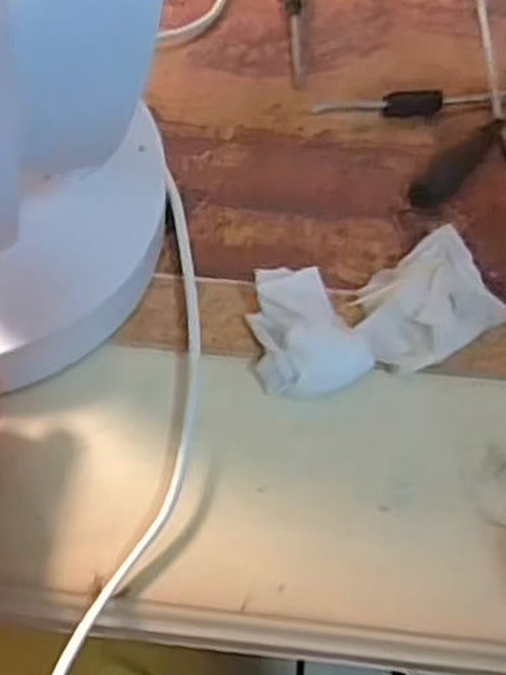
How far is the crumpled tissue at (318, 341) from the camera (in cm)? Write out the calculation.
Edges: (310, 266), (310, 397)
True size ~ 6.1 cm
Size in the image = 397 - 266 = 131 px
Focal length ~ 820 px
Depth = focal length * true size / size in the image = 820 * 6.1 / 131 = 38.2 cm
